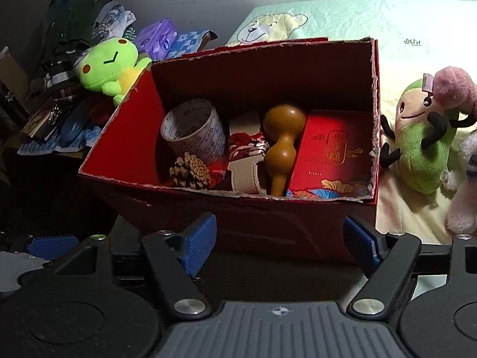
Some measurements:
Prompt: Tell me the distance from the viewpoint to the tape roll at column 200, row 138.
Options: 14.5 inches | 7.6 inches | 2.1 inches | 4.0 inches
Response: 14.5 inches

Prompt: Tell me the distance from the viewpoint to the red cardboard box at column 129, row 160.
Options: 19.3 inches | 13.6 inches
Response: 13.6 inches

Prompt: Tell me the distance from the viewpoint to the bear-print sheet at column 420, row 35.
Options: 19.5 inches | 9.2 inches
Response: 19.5 inches

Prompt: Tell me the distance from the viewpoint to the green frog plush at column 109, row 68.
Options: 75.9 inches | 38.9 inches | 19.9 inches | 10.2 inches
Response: 19.9 inches

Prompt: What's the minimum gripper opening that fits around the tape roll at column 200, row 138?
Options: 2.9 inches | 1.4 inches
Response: 2.9 inches

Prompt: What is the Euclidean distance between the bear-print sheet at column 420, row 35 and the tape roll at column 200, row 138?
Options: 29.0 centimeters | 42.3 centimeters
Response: 42.3 centimeters

